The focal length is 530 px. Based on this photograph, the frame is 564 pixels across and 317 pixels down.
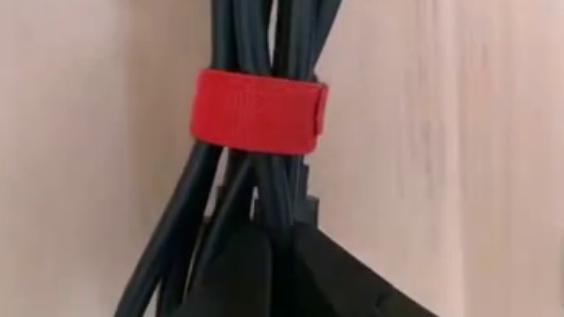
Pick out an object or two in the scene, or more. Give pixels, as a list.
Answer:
- black cable [261, 54]

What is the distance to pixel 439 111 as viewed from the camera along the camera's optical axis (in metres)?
0.160

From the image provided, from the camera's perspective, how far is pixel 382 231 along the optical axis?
6.24 inches

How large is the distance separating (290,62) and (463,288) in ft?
0.362

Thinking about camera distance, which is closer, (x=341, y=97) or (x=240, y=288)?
(x=240, y=288)

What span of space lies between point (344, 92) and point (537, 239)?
3.26 inches

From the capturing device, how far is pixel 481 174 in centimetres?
16.7

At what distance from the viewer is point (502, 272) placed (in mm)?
175

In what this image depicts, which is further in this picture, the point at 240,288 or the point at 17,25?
the point at 17,25

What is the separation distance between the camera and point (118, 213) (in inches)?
5.24

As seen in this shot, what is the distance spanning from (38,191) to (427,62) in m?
0.112

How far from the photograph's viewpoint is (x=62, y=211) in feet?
0.422

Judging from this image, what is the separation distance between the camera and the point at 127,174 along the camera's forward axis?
0.133 meters

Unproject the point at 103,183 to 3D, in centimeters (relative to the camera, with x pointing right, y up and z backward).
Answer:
(-4.6, -0.6, -13.1)

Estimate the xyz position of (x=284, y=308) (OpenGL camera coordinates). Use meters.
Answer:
(0.000, -0.027, -0.096)

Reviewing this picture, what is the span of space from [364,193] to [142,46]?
7.4 cm

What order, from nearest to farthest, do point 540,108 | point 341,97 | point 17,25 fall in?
point 17,25 < point 341,97 < point 540,108

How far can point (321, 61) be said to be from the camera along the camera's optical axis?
0.146 m
